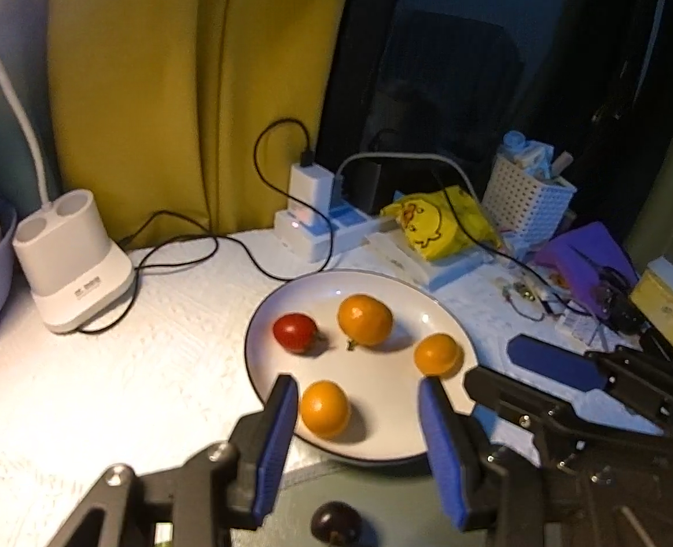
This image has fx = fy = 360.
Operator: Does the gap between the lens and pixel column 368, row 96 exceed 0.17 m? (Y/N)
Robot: Y.
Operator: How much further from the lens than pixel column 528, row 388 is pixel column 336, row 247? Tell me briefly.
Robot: My estimate is 0.250 m.
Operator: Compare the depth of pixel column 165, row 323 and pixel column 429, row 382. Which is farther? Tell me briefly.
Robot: Pixel column 165, row 323, by depth.
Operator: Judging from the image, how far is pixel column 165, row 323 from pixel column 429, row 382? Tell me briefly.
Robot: That's roughly 0.240 m.
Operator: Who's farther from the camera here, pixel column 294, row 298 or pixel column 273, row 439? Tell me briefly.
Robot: Pixel column 294, row 298, it's more distant.
